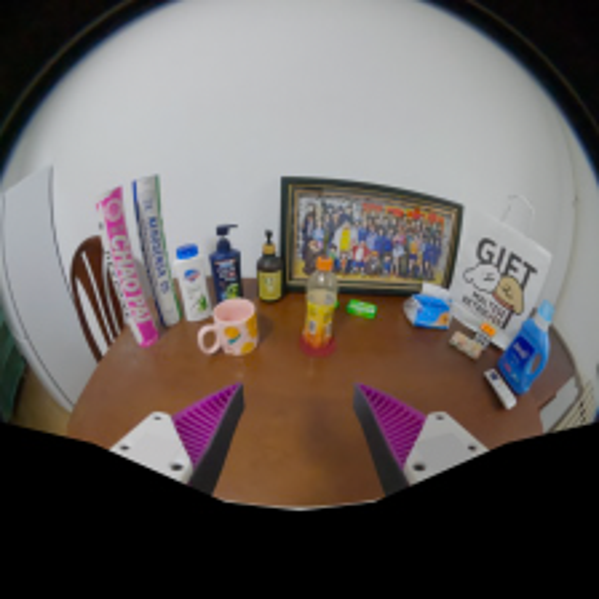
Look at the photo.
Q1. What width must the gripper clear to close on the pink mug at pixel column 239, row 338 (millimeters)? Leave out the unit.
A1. 114

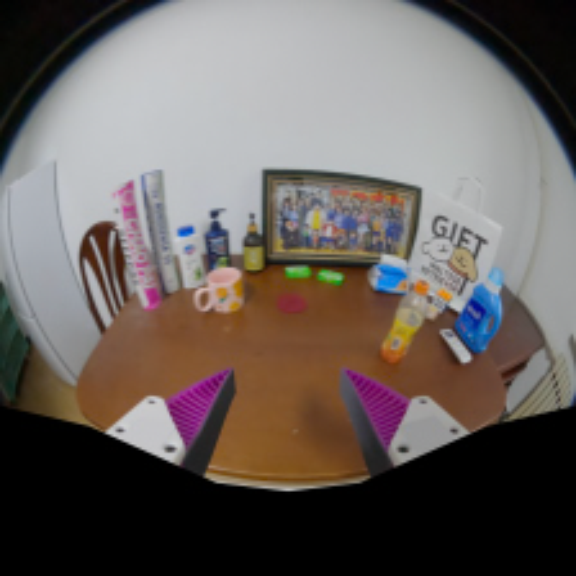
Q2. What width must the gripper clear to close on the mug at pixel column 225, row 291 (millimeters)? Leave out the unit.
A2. 118

